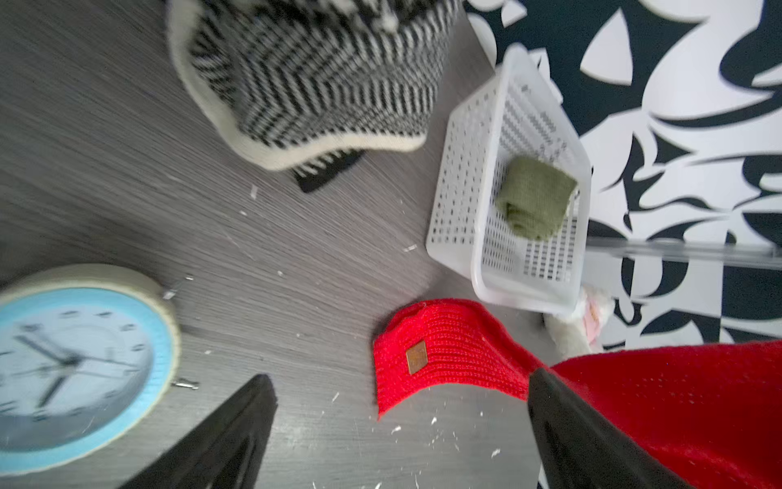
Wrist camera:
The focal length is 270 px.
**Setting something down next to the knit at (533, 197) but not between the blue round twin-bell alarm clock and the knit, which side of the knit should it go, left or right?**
right

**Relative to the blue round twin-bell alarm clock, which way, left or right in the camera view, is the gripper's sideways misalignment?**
right

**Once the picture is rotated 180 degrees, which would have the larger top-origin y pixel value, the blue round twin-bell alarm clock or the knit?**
the knit

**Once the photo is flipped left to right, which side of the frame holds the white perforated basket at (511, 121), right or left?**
left

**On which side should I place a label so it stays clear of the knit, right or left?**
left

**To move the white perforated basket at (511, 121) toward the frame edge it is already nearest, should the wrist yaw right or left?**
left

